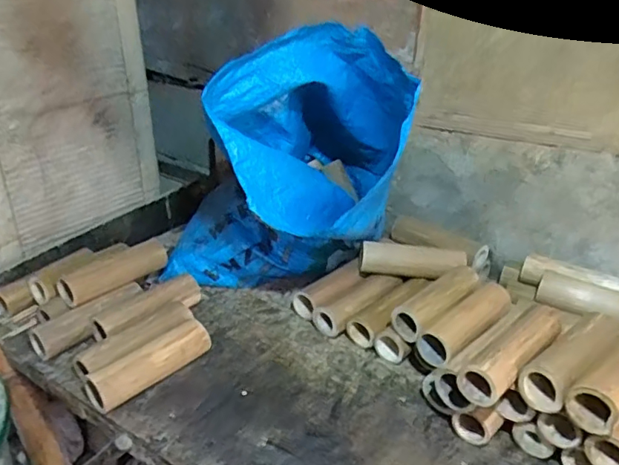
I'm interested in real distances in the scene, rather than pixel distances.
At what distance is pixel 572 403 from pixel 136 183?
91.4 cm

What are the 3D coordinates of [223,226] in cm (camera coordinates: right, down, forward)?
(-15.6, -1.0, 98.5)

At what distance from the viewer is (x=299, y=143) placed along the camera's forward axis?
99.7cm

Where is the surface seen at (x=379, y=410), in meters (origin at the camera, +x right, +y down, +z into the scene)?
(0.096, 0.244, 0.750)

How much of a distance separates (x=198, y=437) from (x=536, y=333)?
0.449 meters

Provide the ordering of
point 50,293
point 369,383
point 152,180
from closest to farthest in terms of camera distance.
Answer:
point 369,383 < point 50,293 < point 152,180

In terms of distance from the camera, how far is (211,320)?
3.072 feet

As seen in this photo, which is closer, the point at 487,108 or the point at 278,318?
the point at 278,318

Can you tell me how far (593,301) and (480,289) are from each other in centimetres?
18.3

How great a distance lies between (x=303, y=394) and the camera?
0.778m

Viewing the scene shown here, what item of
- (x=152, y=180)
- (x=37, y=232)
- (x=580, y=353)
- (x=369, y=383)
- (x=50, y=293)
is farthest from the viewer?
(x=152, y=180)

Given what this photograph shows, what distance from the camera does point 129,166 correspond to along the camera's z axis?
3.726ft

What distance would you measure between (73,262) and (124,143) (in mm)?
282

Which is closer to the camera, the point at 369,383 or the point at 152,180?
the point at 369,383

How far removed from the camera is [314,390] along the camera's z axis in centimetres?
78.7

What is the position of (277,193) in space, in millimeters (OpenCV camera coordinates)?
(-46, -57, 804)

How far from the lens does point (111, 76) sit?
103.8 cm

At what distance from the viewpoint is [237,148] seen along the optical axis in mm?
740

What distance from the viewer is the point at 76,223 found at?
1.069 metres

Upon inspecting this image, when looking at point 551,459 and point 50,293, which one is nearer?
point 551,459

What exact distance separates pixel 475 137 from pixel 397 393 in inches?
20.98

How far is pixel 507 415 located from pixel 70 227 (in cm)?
83.9

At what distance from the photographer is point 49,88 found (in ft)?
3.162
